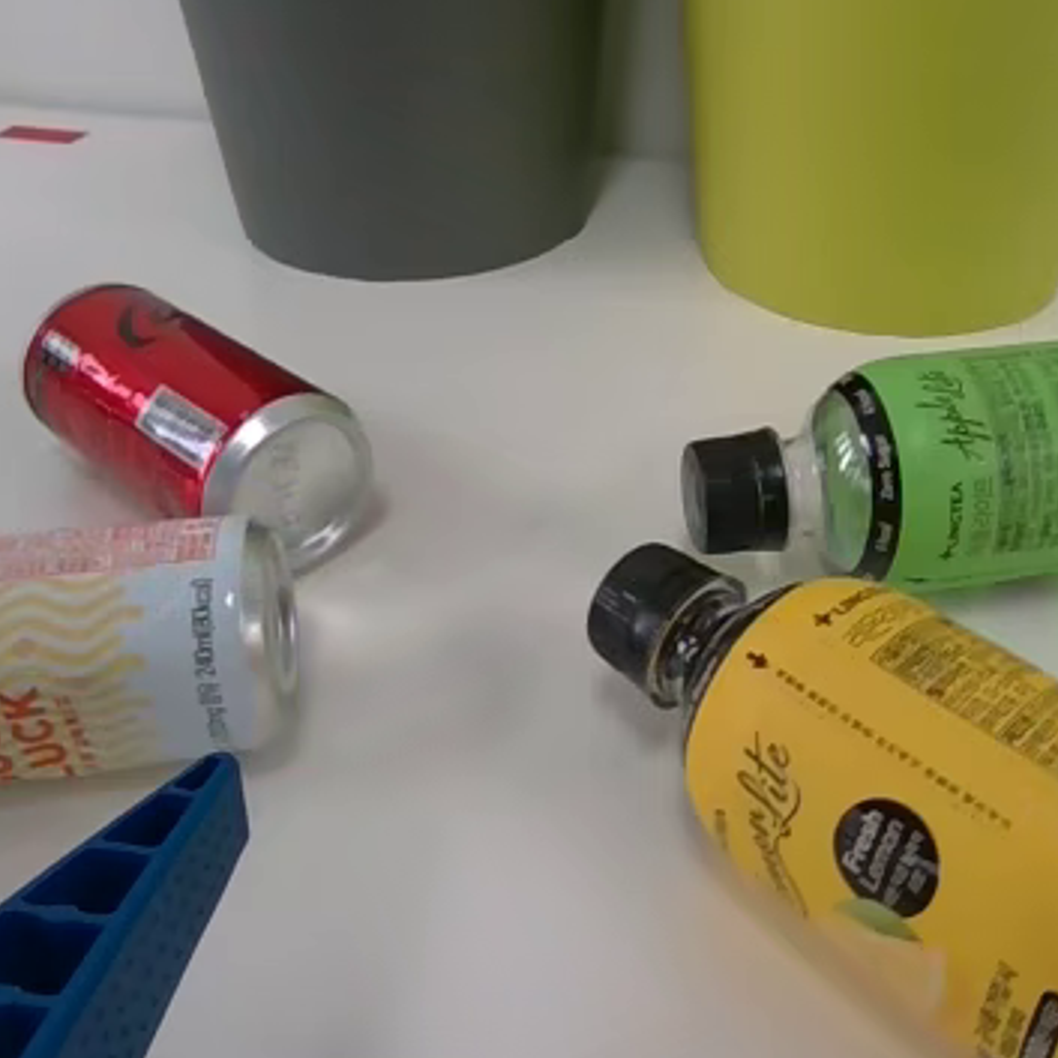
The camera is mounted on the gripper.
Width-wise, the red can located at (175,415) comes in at 4.9cm.
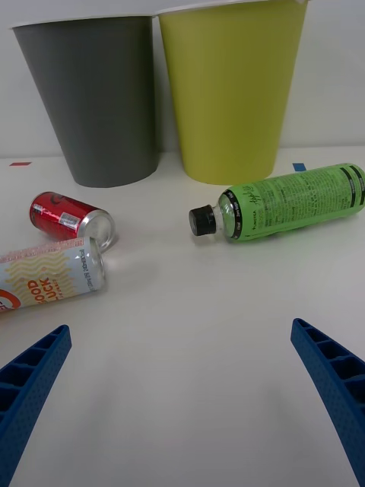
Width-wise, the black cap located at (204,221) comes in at 2.8cm.
